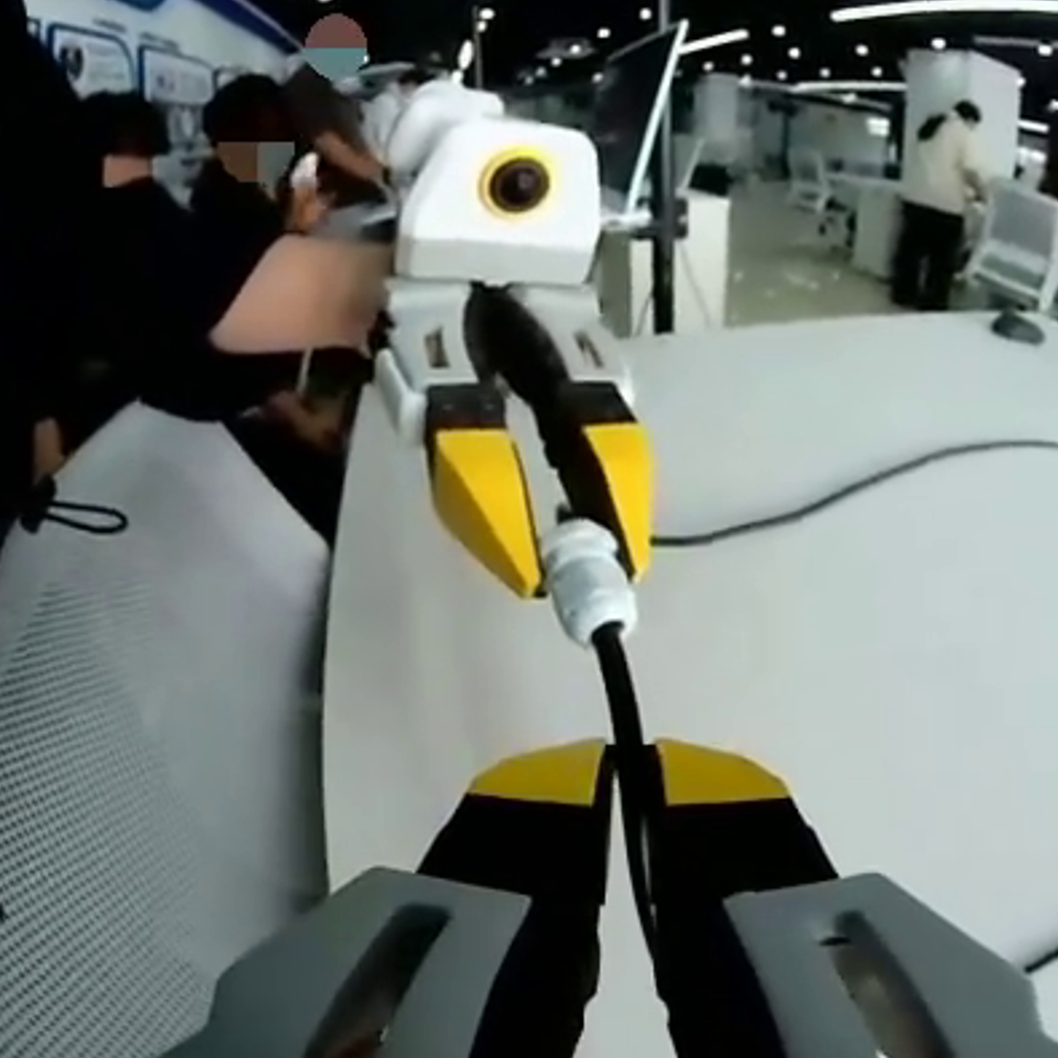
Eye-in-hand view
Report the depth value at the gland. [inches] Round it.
approximately 6 inches
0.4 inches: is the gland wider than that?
yes
